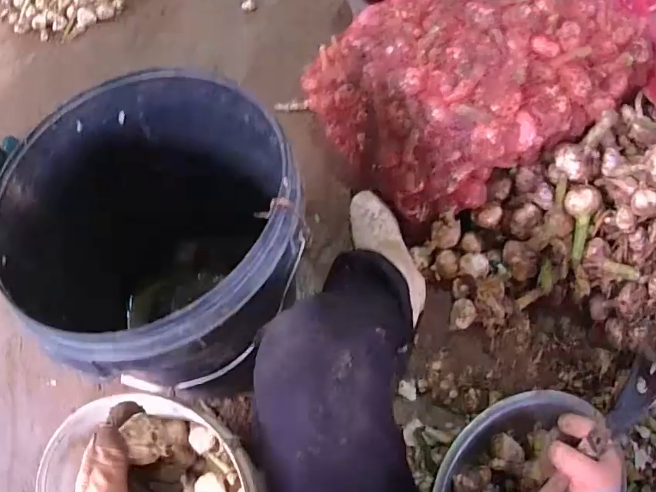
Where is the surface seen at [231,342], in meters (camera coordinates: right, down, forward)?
(-0.109, 0.110, 0.529)

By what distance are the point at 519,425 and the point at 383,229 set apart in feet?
1.303

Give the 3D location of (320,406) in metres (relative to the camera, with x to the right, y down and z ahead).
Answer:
(-0.004, 0.127, 0.364)

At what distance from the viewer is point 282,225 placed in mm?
447

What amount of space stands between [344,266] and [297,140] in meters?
0.476

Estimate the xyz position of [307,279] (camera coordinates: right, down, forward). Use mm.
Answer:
(-38, 63, 885)

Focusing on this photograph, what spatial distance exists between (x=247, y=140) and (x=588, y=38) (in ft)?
1.921

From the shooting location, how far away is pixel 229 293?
0.408 metres

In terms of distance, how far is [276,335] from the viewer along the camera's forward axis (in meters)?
0.395

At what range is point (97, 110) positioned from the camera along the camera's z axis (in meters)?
0.571

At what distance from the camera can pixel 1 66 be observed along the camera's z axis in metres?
1.189

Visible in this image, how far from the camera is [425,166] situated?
0.732m

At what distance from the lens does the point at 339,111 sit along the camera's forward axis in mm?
844

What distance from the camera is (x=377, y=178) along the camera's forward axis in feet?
2.651

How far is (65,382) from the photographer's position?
767 mm
